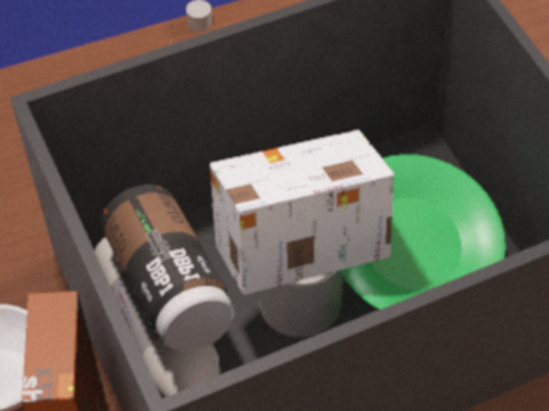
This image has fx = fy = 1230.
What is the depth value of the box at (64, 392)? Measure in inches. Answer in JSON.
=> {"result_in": 33.8}
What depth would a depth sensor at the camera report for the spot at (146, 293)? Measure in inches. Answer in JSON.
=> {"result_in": 37.9}
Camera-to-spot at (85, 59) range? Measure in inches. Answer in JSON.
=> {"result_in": 50.2}
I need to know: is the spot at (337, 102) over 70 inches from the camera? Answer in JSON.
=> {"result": false}
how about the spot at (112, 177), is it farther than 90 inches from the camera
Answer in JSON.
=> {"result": false}
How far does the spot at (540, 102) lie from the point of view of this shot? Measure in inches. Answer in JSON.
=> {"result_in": 39.1}
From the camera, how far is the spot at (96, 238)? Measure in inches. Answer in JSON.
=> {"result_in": 44.4}
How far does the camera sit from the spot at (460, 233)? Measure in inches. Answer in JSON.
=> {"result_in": 41.8}
